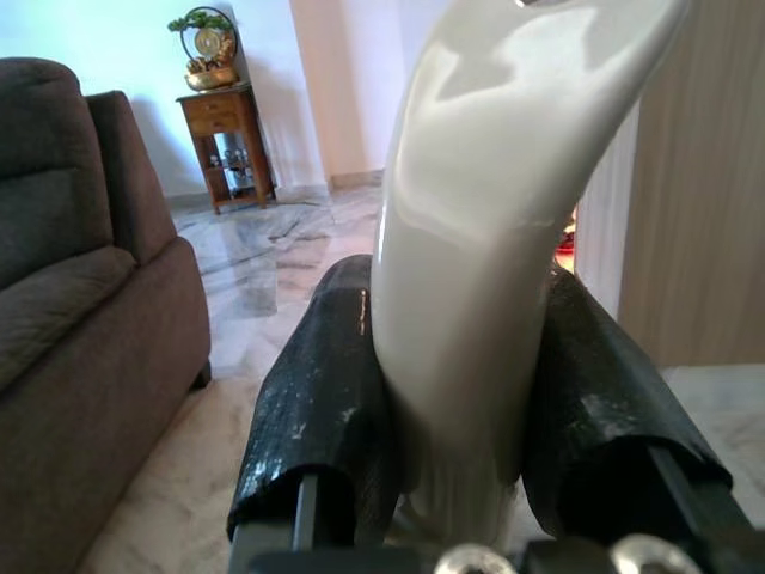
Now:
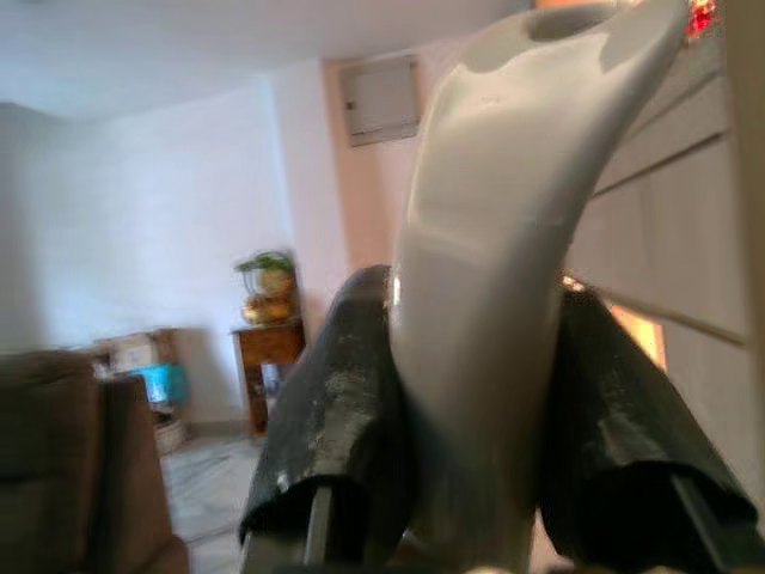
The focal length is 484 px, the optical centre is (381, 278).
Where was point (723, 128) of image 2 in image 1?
out of view
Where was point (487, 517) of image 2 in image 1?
on the gripper
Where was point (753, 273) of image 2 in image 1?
out of view
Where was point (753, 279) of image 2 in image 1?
out of view
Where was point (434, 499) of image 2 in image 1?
on the gripper
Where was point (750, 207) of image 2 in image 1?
out of view
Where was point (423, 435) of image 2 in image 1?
on the gripper
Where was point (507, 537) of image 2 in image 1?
on the gripper
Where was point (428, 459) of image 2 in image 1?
on the gripper
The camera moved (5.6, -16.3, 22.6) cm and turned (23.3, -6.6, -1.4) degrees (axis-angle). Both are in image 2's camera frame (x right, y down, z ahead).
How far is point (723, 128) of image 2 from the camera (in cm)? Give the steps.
Match in image 1: out of view, so can't triangulate
Estimated depth: about 90.9 cm
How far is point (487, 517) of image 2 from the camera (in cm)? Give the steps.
Match in image 1: it moves with the camera, so can't triangulate
Estimated depth: about 6.5 cm
